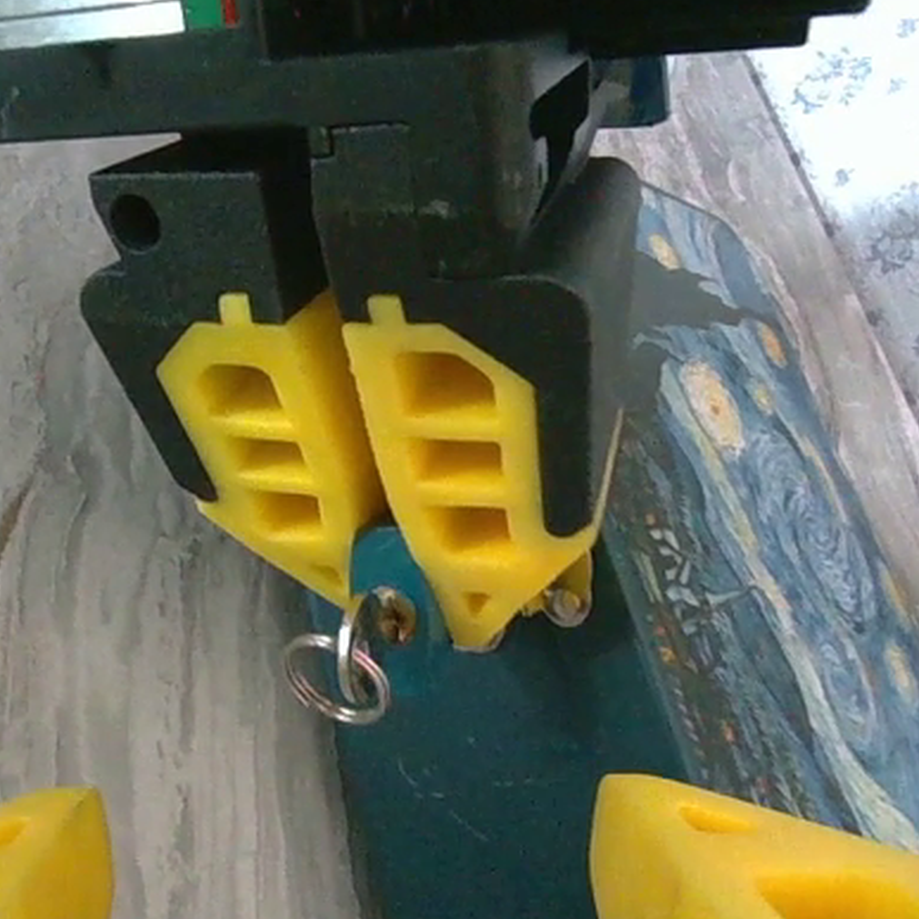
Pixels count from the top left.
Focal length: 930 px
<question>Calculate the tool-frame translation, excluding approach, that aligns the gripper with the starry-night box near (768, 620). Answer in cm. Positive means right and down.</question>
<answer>(+8.0, +2.8)</answer>
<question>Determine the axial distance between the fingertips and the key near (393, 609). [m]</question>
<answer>0.045</answer>
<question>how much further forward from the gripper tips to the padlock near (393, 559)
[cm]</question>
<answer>4.1</answer>
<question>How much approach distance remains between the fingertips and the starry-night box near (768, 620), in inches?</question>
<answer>3.0</answer>
